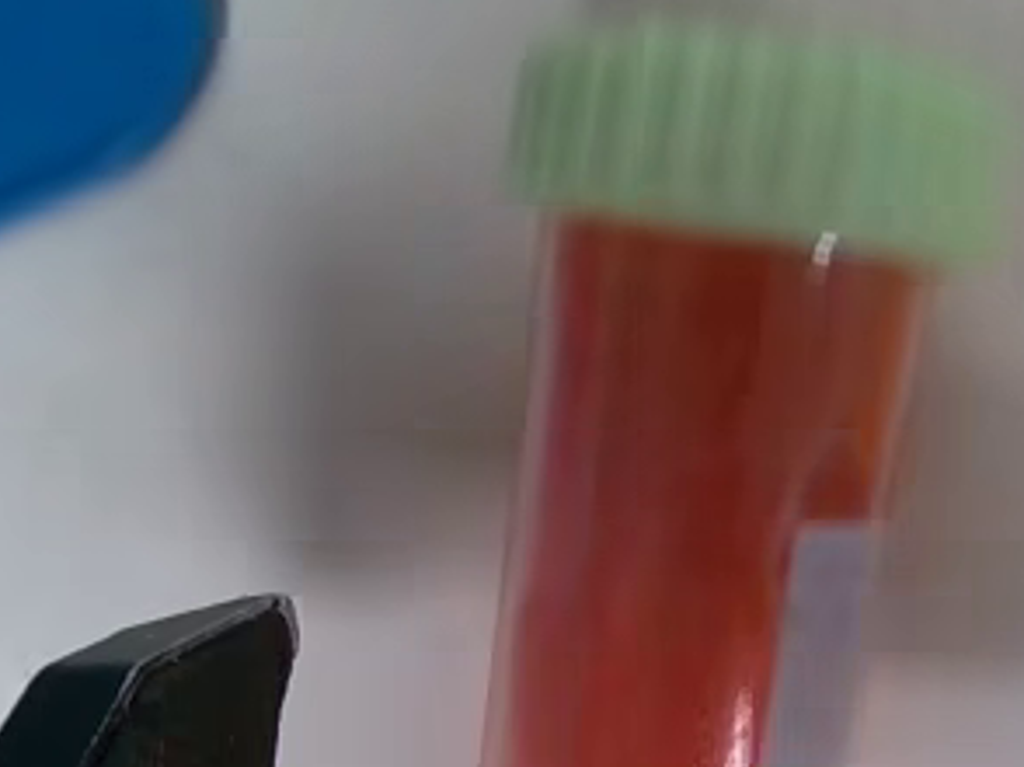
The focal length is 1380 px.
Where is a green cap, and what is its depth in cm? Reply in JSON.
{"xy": [663, 123], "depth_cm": 8.3}
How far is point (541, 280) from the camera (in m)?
0.10
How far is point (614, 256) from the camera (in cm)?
9.0
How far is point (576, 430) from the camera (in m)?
0.10
